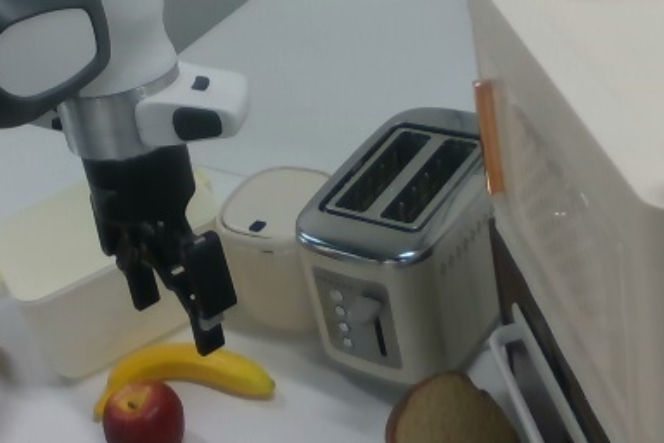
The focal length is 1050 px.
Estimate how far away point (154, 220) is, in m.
0.730
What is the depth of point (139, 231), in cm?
76.9
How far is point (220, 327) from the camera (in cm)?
76.5
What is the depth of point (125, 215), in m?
0.728
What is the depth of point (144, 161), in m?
0.716
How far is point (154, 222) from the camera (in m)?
0.740
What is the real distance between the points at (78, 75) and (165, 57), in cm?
7.9
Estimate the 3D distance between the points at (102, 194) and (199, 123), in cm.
9.1
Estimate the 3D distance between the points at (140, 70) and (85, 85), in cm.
3.7
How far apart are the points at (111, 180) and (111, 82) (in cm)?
7.6
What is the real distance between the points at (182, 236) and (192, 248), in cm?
2.2
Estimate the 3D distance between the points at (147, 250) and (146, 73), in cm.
13.8
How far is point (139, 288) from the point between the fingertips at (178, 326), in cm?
4.8
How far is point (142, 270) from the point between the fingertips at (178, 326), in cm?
5.4
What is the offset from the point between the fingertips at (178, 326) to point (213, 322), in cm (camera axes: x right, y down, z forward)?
2.9, -1.0, -5.3
